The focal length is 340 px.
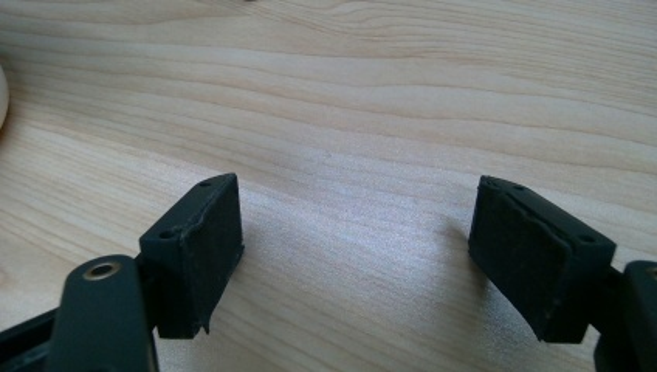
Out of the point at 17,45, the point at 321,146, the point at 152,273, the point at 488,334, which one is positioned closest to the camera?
the point at 152,273

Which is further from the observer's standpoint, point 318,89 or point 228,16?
point 228,16

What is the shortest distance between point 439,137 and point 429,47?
0.048m

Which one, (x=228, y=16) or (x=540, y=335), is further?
(x=228, y=16)

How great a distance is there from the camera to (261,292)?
98 mm

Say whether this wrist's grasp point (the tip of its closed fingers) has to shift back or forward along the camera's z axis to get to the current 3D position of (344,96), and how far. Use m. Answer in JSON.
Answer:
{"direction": "forward", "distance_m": 0.021}

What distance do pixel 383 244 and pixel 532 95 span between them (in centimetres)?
9.0

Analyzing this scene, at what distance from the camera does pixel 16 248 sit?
4.10 inches

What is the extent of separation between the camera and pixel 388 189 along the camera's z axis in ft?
0.374

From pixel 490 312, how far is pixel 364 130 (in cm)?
7.2

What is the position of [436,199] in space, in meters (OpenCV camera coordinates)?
(0.036, 0.005, 0.113)

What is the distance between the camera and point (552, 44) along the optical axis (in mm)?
149

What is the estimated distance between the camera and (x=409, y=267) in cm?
10.2

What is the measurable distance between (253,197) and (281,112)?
3.7 cm

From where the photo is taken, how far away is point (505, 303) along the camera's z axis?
3.82 inches

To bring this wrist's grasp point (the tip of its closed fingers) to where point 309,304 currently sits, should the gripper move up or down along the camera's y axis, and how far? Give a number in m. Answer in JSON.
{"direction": "down", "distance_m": 0.028}

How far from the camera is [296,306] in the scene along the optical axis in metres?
0.096

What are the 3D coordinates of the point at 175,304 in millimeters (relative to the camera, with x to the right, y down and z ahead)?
(-29, 23, 65)

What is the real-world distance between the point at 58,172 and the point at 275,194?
77 millimetres

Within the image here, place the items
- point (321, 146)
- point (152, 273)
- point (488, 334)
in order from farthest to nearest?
point (321, 146), point (488, 334), point (152, 273)

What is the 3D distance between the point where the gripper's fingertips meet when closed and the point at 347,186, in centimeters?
0.7

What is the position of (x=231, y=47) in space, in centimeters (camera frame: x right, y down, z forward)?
(-4.2, -6.0, 14.6)

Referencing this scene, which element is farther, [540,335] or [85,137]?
[85,137]

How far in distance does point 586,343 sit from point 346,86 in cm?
11.1

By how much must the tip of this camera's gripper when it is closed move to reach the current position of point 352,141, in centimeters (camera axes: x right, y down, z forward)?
(0.0, -2.3, 1.1)

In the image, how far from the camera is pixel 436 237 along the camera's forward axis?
0.349 ft

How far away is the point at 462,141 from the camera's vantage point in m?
0.124
